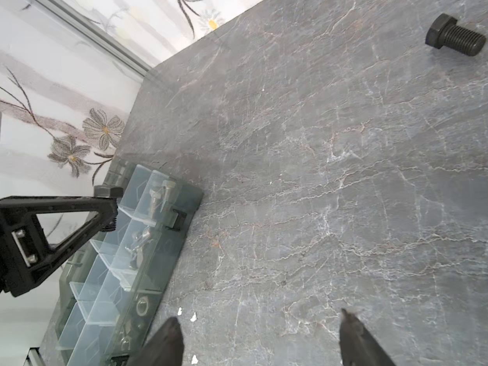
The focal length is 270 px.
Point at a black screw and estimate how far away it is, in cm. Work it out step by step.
Position in the image: (449, 35)
Opposite edges: (431, 26), (479, 50)
Apparent size = √((479 - 431)² + (50 - 26)²) = 54 px
Real size ≈ 4.2 cm
Depth = focal length · real size / apparent size = 270 · 4.2 / 54 = 21.0 cm
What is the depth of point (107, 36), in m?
0.717
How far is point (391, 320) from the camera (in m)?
0.195
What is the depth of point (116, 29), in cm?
69.1
